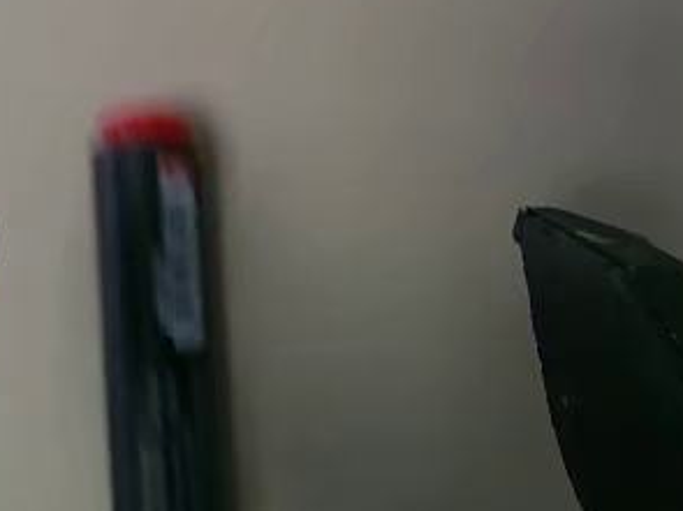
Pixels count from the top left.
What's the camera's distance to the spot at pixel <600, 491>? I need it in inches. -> 4 in
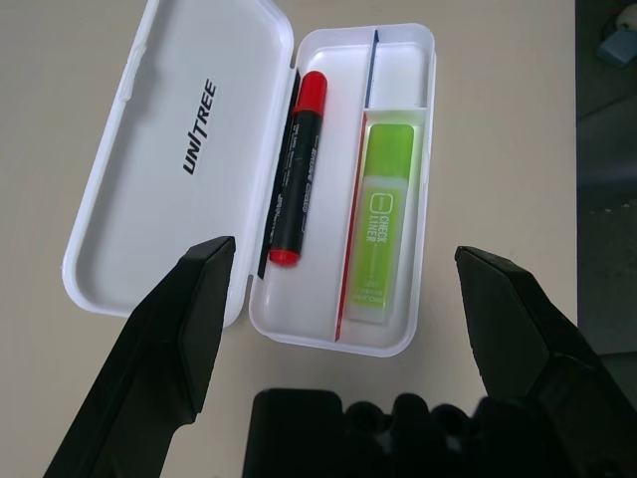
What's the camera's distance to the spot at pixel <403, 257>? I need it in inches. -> 8 in
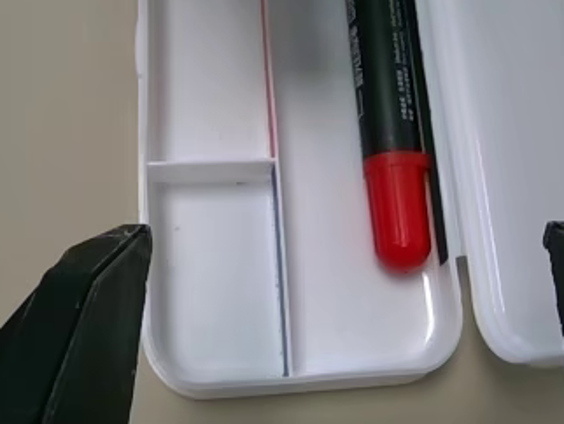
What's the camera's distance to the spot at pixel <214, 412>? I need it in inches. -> 7 in
